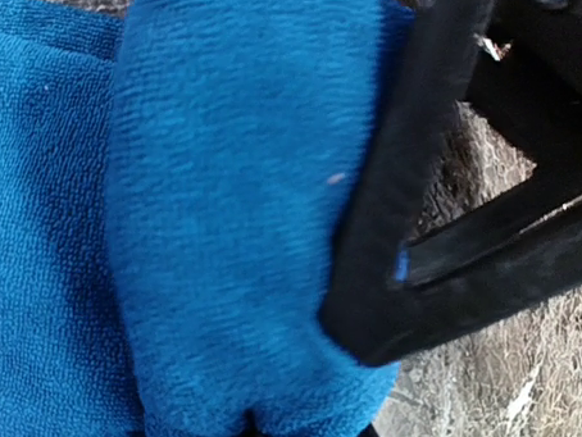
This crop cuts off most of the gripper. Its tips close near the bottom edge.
the blue towel at x=218, y=203 offset left or right of the jaws: 1.5 centimetres left.
the blue towel at x=218, y=203 height off gripper centerline, wrist view: 5.7 centimetres up.
the blue towel at x=218, y=203 distance to camera: 6.9 centimetres.
